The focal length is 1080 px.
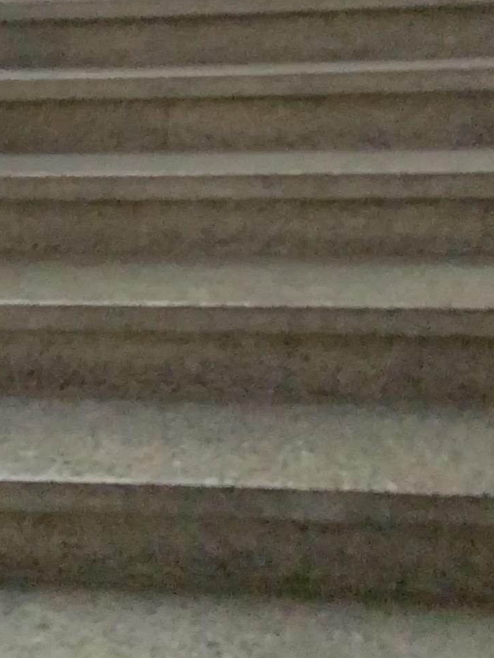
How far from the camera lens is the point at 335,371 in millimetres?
1663

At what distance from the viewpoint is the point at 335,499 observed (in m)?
1.42

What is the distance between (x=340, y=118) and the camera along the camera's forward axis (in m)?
2.20

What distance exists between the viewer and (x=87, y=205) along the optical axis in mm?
1978

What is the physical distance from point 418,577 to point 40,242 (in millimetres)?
926

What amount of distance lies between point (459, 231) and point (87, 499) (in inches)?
33.0

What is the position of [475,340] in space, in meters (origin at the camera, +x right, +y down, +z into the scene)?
(0.34, 0.02, 1.64)

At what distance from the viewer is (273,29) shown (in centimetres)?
242

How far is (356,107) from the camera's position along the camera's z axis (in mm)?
2211

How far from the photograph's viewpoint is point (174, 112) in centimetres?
224

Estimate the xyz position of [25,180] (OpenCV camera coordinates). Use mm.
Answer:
(-416, -279, 1990)

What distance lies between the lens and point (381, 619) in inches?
54.3

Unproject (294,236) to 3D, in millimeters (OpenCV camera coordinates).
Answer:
(84, -166, 1930)

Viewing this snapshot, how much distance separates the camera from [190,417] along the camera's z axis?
5.31 ft
